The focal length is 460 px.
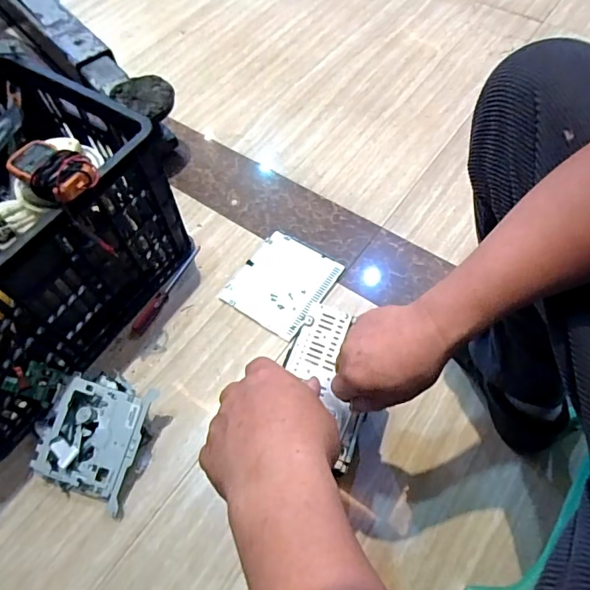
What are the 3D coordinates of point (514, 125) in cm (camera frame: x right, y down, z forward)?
(20.0, -15.5, 41.7)

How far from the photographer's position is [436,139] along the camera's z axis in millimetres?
1000

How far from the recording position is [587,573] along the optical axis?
0.966 ft

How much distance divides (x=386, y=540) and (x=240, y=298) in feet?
1.436

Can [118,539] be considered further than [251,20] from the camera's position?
No

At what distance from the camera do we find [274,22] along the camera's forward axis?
1.238m

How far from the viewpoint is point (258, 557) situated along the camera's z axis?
0.675 feet

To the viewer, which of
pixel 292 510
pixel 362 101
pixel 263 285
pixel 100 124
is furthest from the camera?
pixel 362 101

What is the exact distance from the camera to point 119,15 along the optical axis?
1271mm

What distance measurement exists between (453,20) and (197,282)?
39.83 inches

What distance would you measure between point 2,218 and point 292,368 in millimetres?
445

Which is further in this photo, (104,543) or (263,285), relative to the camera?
(263,285)

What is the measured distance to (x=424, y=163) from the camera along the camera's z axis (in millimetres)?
966

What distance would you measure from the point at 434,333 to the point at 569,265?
110mm

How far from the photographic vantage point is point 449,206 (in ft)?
2.947

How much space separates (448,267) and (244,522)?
706 millimetres

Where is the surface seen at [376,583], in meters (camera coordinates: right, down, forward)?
(0.035, 0.125, 0.198)

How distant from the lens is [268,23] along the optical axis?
1236 mm

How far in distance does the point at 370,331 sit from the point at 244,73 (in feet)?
3.130

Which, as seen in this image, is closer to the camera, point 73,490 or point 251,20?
point 73,490

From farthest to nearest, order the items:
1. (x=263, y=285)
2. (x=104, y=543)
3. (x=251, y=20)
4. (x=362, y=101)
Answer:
(x=251, y=20)
(x=362, y=101)
(x=263, y=285)
(x=104, y=543)

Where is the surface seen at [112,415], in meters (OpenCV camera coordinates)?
(-0.264, 0.175, 0.660)

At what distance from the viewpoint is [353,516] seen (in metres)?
0.630
